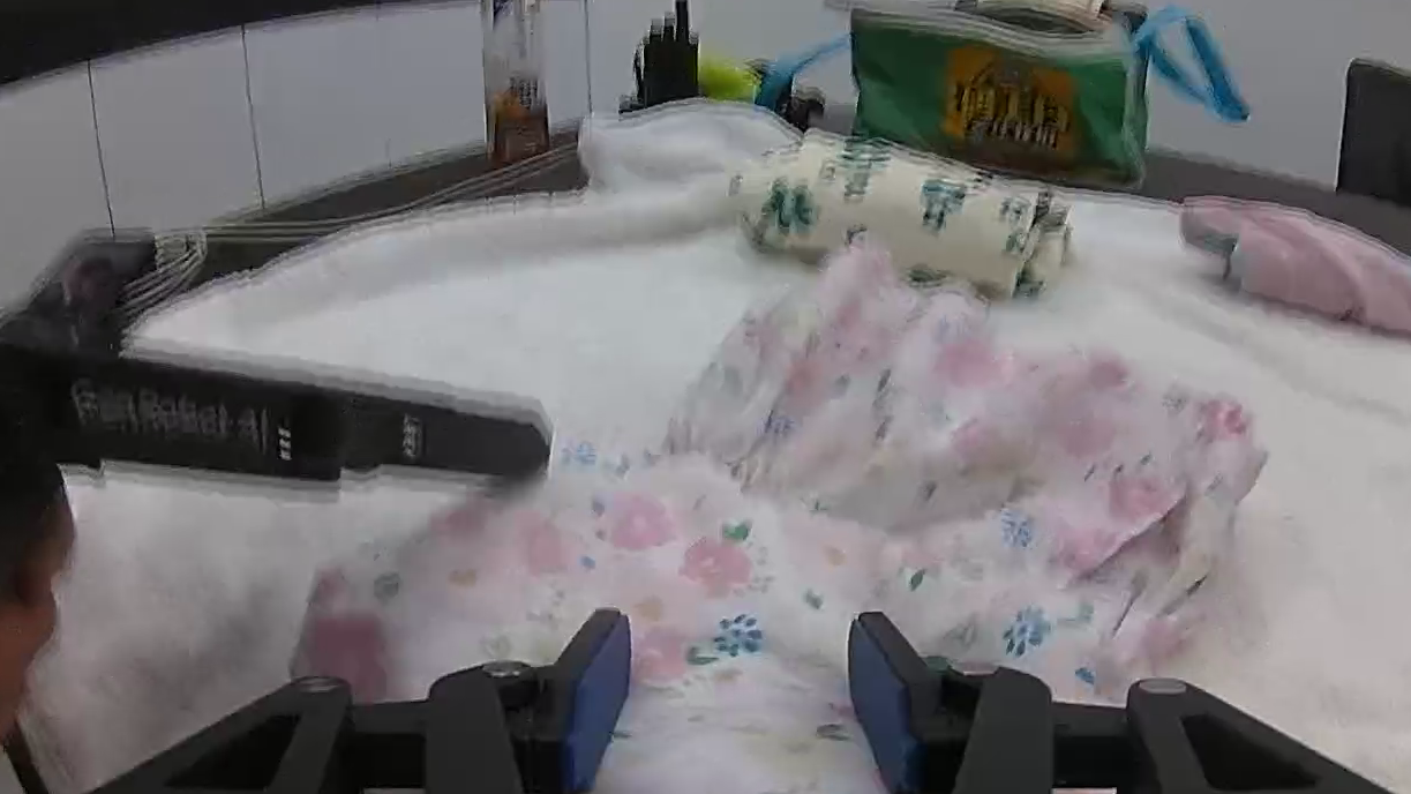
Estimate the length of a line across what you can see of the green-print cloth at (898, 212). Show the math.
Physical span: about 18.3 cm
Edge pixels: (733, 177), (1066, 248)
Span in the image = sqrt((1066 - 733)^2 + (248 - 177)^2) = 340 px
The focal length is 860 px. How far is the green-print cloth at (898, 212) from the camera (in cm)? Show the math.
Distance = focal length * physical span / span in the image = 860 * 18.3 / 340 = 46.3 cm
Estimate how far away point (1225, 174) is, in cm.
77.9
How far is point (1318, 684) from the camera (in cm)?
17.2
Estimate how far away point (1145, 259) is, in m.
0.467
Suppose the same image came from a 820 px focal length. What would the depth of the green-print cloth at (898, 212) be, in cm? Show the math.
Distance = focal length * physical span / span in the image = 820 * 18.3 / 340 = 44.1 cm
